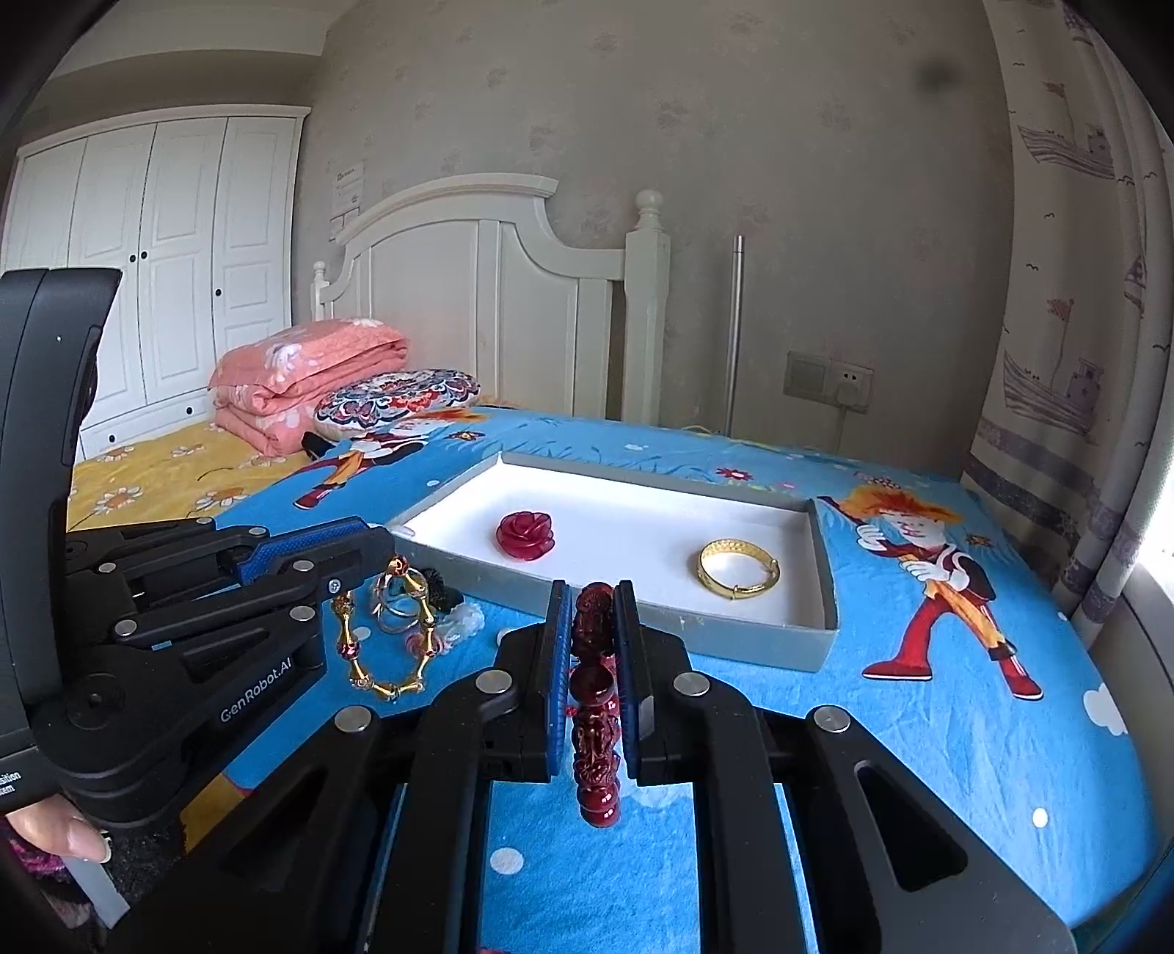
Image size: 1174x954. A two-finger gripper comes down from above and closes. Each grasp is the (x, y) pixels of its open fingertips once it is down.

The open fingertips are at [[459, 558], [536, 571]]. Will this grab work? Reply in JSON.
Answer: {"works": false, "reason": "misses"}

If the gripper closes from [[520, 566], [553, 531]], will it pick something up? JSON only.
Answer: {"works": true}

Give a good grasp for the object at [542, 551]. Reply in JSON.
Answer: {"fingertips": [[490, 539], [563, 550]]}

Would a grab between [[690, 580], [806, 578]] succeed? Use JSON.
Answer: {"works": false, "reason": "blocked"}

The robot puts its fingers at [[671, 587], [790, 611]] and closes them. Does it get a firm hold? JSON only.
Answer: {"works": false, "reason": "slips"}

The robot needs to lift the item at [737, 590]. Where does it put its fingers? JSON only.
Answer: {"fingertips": [[685, 558], [792, 582]]}

